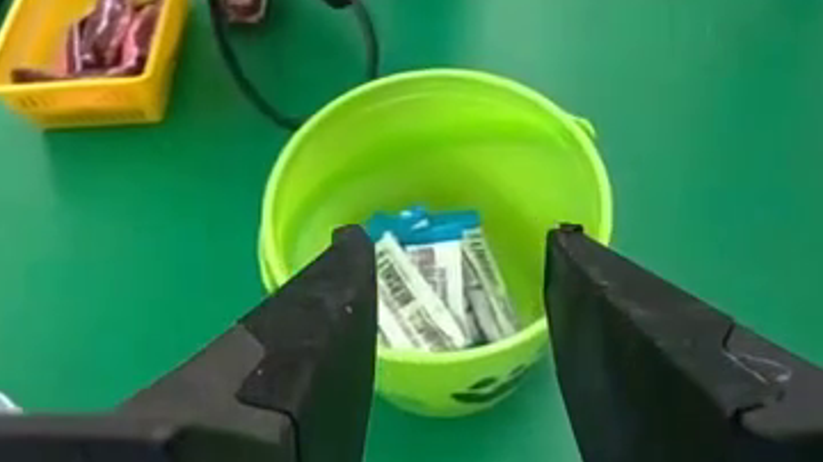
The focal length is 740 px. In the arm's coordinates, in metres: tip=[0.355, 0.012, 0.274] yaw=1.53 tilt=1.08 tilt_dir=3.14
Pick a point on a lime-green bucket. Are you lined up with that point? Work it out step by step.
Lime-green bucket: at (430, 250)
Where the gripper would land if lowered vertically: below the image
Error right in the image ≈ -0.010 m
Error up in the image ≈ 0.149 m
Image right, in the arm's axes = (cos(yaw), sin(yaw)) = (cos(1.53), sin(1.53)) = (0.041, 0.999)
Image up, in the arm's axes = (-sin(yaw), cos(yaw)) = (-0.999, 0.041)
Move = error right * image right + error up * image up = -0.010 * (0.041, 0.999) + 0.149 * (-0.999, 0.041) = (-0.149, -0.004) m
Target = tip + move = (0.355, 0.012) + (-0.149, -0.004) = (0.206, 0.008) m
Distance to move = sqrt((-0.149)^2 + (-0.004)^2) = 0.149 m
Lined up (within 0.02 m)? 0.149 >= 0.02, so no
